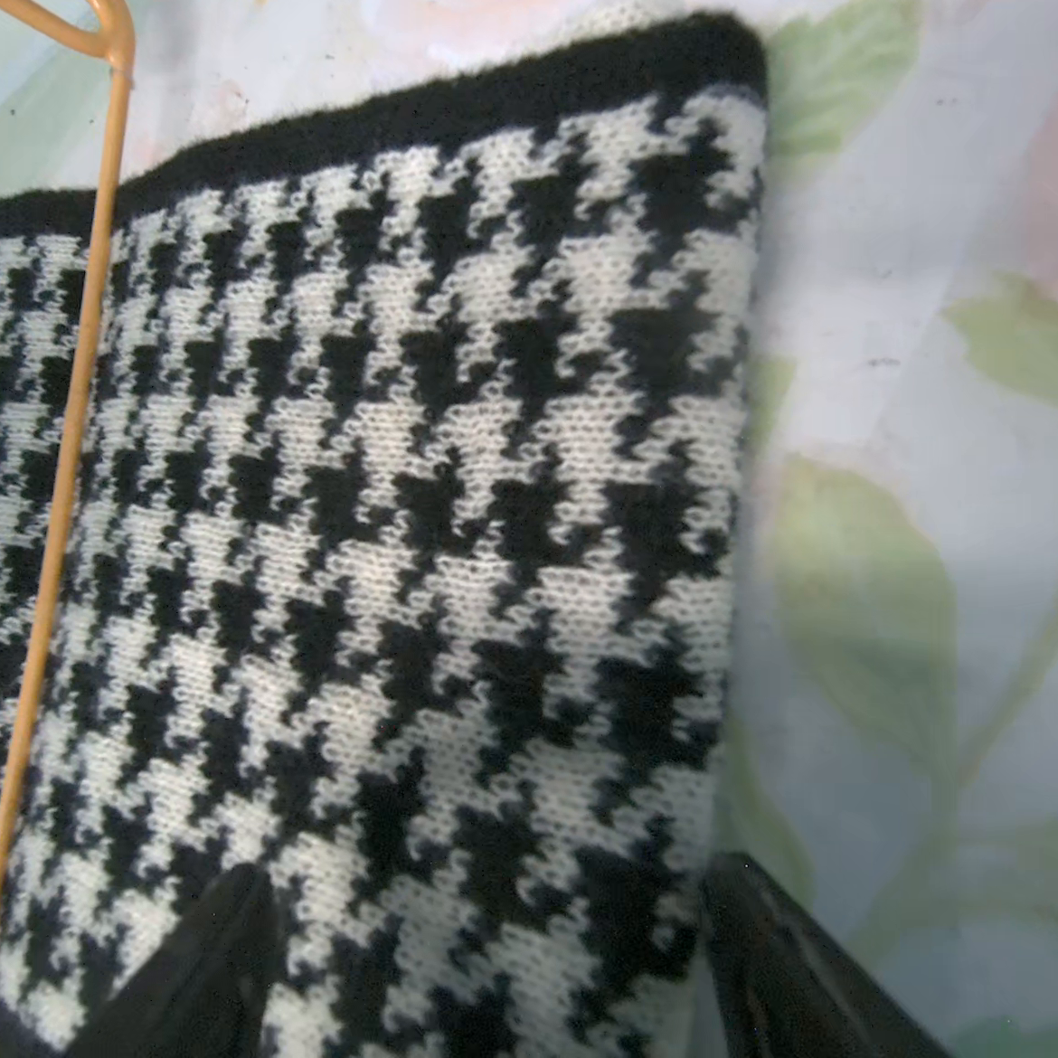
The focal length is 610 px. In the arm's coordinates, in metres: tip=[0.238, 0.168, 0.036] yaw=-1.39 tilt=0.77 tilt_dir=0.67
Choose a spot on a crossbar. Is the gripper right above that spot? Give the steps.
Crossbar: at (48, 554)
Going straight down, the gripper lands at: (497, 870)
Offset right in the picture ≈ -0.126 m
Offset up in the picture ≈ 0.057 m
Picture right, in the arm's axes = (cos(yaw), sin(yaw)) = (cos(-1.39), sin(-1.39)) = (0.180, -0.984)
Picture up, in the arm's axes = (-sin(yaw), cos(yaw)) = (0.984, 0.180)
Move = offset right × picture right + offset up × picture up = -0.126 × (0.180, -0.984) + 0.057 × (0.984, 0.180) = (0.033, 0.134) m
Target = tip + move = (0.238, 0.168) + (0.033, 0.134) = (0.271, 0.302) m
Distance to move = √(0.033² + 0.134²) = 0.138 m
Lined up (within 0.02 m)? 0.138 ≥ 0.02, so no
